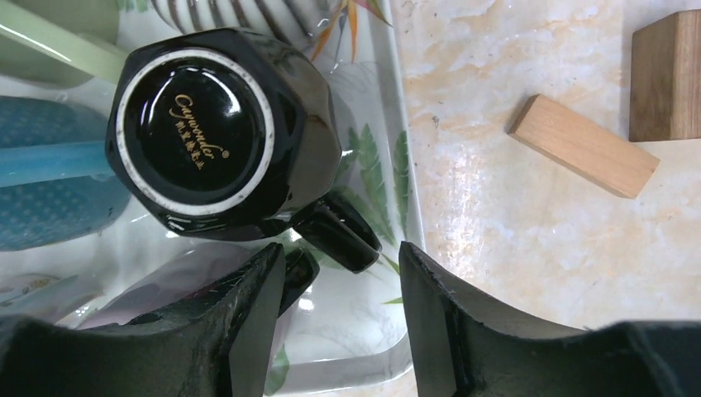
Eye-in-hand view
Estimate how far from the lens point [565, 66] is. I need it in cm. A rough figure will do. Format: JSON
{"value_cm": 20}

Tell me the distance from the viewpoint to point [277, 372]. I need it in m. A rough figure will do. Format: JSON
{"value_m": 0.23}

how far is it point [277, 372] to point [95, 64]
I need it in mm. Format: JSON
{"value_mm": 201}

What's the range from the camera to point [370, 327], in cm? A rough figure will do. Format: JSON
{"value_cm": 22}

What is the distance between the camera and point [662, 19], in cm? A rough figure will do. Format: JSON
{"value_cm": 17}

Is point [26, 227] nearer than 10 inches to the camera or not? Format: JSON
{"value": true}

